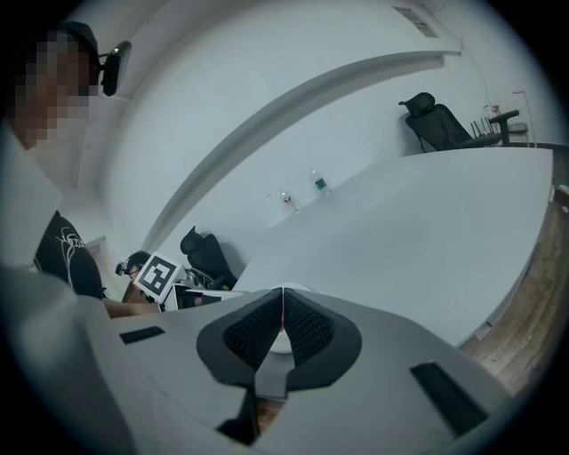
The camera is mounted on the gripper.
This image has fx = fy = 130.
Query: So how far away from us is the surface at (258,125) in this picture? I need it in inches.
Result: 33.1
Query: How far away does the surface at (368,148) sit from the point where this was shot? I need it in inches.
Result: 32.3
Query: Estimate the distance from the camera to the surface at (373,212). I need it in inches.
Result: 12.8
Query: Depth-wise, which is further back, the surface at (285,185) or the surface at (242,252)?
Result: surface at (242,252)
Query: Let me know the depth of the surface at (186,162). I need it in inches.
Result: 33.1
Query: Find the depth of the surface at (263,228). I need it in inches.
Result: 43.2
